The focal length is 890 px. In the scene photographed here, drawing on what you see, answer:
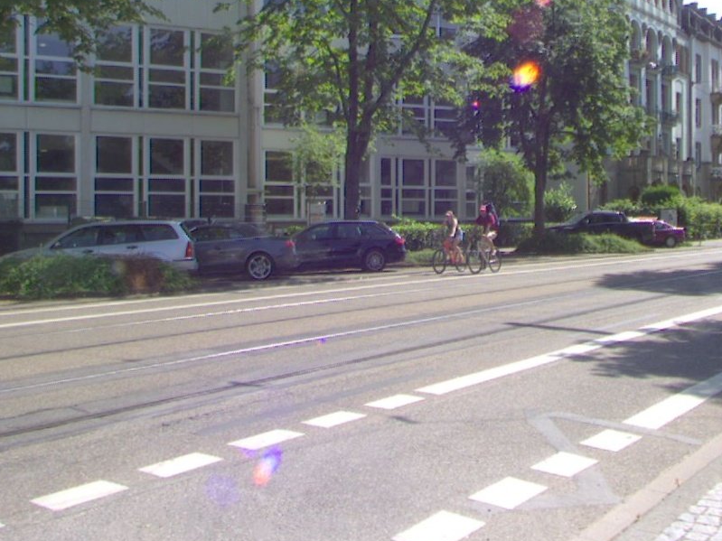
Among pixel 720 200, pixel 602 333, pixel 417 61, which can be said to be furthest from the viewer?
pixel 720 200

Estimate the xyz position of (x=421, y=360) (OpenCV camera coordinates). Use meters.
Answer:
(0.61, 0.86, 8.92)

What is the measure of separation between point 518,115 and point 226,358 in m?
26.9

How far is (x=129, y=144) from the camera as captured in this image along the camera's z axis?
35.0 metres

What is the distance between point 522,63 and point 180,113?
1304 centimetres

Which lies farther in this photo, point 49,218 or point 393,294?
point 49,218

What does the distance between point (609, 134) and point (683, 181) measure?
2573 cm

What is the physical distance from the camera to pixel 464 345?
9.98m

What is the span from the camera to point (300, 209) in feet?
132

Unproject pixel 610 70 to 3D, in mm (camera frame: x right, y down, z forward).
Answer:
(11169, -8613, 38952)

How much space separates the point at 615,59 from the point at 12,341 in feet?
110

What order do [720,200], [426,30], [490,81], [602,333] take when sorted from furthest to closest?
[720,200] > [490,81] > [426,30] > [602,333]

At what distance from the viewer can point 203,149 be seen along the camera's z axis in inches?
1343

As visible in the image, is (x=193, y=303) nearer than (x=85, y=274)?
Yes

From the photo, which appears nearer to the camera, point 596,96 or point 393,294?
point 393,294

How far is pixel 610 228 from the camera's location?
131 feet

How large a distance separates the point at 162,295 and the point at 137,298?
2.57ft

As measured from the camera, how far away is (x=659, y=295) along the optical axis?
639 inches

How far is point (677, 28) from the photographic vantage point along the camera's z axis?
214ft

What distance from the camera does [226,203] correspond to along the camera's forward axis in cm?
3229

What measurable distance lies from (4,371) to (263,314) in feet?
17.2

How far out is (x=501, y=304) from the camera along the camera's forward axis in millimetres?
14535

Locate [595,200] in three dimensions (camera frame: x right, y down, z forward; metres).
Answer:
(14.82, -4.29, 55.53)
